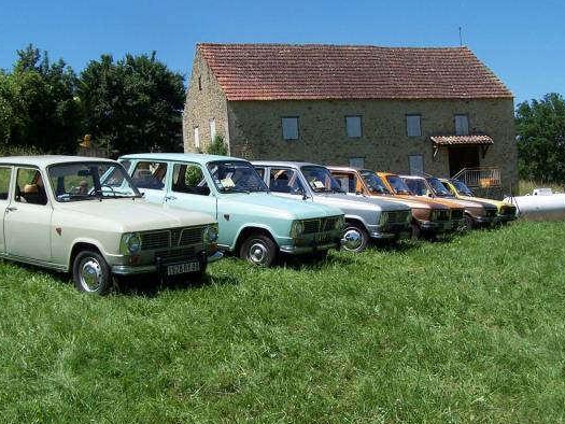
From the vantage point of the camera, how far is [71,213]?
7489mm

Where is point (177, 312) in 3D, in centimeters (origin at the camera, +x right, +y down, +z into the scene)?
(-108, 103, 651)

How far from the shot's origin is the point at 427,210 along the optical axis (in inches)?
539

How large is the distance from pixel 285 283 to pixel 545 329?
122 inches

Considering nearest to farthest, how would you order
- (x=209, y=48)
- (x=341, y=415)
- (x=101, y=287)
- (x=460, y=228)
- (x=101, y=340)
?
(x=341, y=415)
(x=101, y=340)
(x=101, y=287)
(x=460, y=228)
(x=209, y=48)

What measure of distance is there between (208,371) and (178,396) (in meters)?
0.41

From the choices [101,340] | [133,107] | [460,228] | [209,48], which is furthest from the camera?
[133,107]

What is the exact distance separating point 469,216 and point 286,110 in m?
17.7

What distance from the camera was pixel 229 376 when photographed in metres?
5.01

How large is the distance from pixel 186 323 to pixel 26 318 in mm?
1554

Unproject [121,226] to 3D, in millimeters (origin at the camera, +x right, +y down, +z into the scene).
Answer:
(-1780, 160, 7012)

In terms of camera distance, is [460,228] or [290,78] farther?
[290,78]

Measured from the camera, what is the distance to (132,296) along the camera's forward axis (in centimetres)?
719

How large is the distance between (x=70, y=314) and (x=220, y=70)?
27747mm

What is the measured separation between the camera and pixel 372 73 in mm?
35797

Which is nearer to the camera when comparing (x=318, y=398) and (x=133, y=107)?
(x=318, y=398)

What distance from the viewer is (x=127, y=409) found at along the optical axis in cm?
442

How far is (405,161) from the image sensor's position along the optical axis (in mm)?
35577

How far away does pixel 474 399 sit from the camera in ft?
15.4

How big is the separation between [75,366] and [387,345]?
9.00ft

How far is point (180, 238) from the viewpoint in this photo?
7572mm

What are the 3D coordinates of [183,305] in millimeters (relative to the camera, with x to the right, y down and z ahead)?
(-1054, 991, 6794)

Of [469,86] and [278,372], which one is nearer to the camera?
[278,372]
